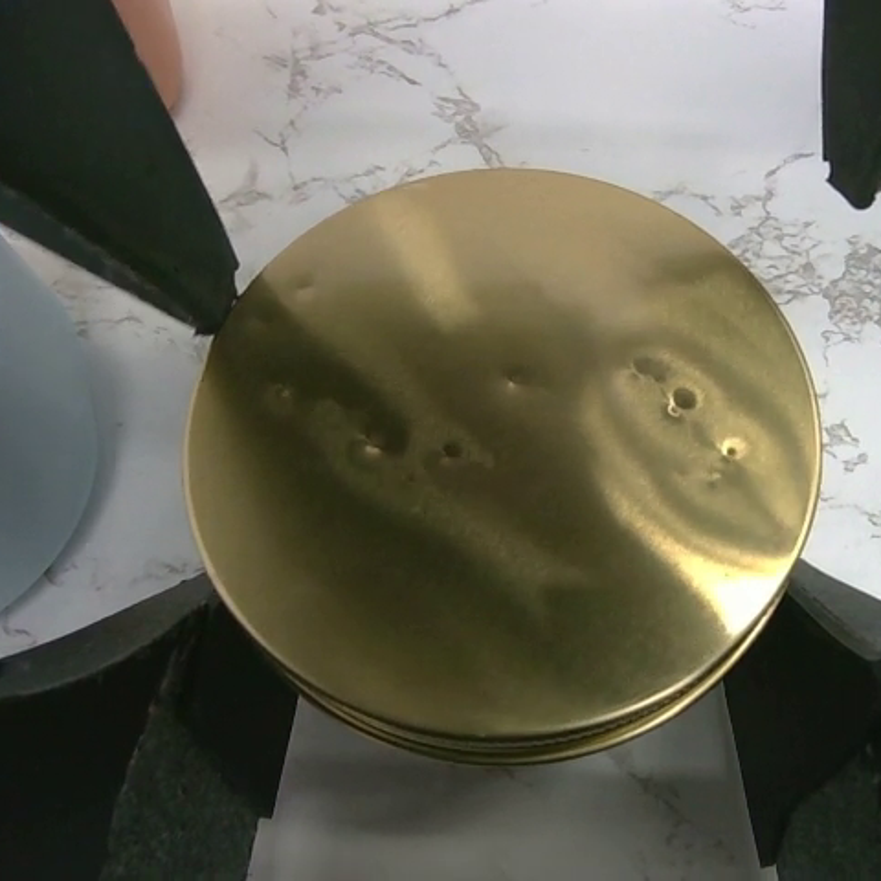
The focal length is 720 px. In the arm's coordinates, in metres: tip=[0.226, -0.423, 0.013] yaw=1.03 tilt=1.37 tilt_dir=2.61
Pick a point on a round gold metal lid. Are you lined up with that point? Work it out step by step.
Round gold metal lid: pixel (505, 448)
Going straight down, the gripper lands at: (514, 532)
Error right in the image: about 0.004 m
Error up in the image: about -0.013 m (as if seen from straight overhead; perspective puts the point's pixel above the landing spot)
Image right, in the arm's axes = (cos(yaw), sin(yaw)) = (cos(1.03), sin(1.03)) = (0.515, 0.857)
Image up, in the arm's axes = (-sin(yaw), cos(yaw)) = (-0.857, 0.515)
Move = error right * image right + error up * image up = 0.004 * (0.515, 0.857) + (-0.013) * (-0.857, 0.515) = (0.013, -0.003) m
Target = tip + move = (0.226, -0.423) + (0.013, -0.003) = (0.239, -0.426) m
Length of the move = sqrt(0.013^2 + (-0.003)^2) = 0.013 m
Lined up (within 0.02 m)? 0.013 < 0.02, so yes
